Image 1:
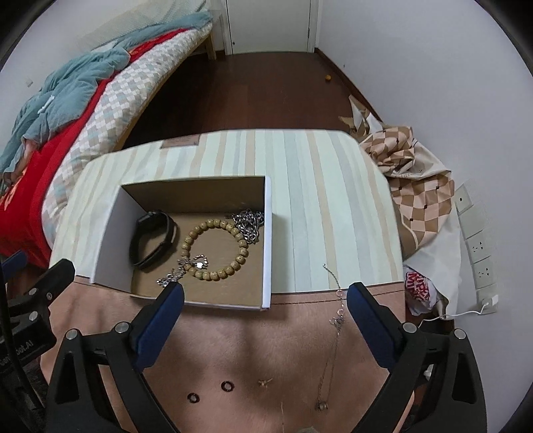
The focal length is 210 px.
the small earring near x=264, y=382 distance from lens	17.0 cm.
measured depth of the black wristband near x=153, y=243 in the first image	23.6 cm.
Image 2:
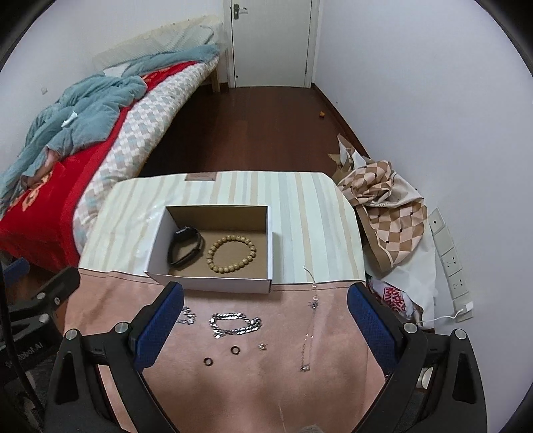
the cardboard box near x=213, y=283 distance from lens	26.8 cm.
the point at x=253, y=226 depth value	35.6 cm.
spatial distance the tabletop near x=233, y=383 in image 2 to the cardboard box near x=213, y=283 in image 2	15.5 cm.
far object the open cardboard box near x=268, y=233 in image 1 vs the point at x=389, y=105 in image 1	The point at x=389, y=105 in image 1.
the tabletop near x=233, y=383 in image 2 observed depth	22.9 cm.
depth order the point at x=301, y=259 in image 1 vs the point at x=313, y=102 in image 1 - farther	The point at x=313, y=102 in image 1.
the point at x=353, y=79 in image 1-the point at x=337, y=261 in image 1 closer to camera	The point at x=337, y=261 in image 1.
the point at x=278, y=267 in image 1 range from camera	22.3 cm.
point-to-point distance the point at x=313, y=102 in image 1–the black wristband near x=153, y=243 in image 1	123.6 cm.
